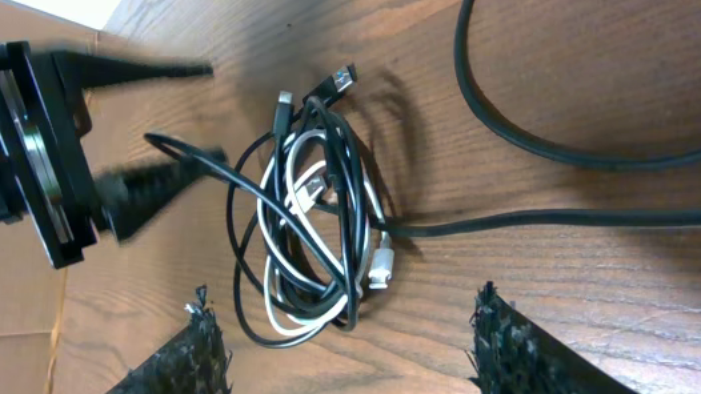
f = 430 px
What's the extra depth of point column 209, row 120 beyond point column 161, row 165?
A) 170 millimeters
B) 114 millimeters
A) 170 millimeters
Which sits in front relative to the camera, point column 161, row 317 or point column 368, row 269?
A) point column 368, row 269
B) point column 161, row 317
A) point column 368, row 269
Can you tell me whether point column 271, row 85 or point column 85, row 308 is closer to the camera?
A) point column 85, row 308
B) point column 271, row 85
B) point column 271, row 85
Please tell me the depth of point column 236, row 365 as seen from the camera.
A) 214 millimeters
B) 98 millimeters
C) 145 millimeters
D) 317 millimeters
D) 317 millimeters
